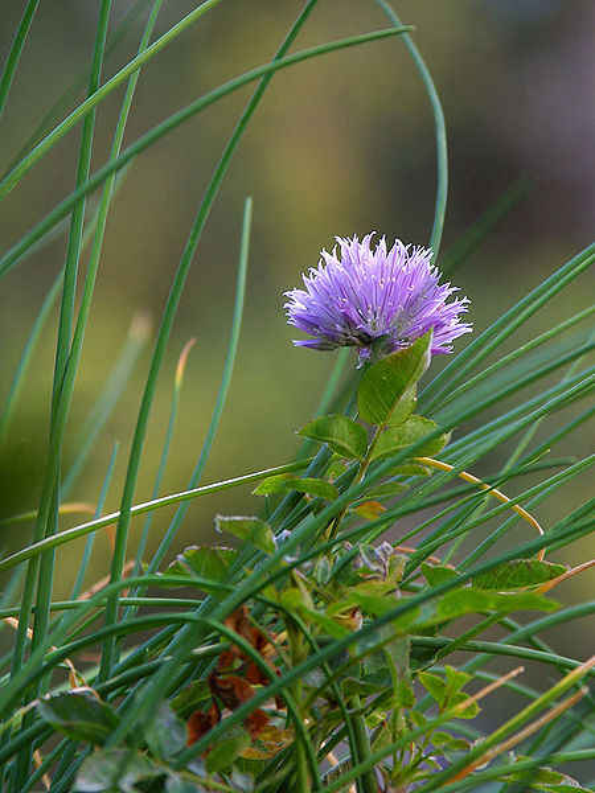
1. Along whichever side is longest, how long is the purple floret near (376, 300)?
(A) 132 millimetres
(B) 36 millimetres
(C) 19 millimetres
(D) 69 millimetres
(B)
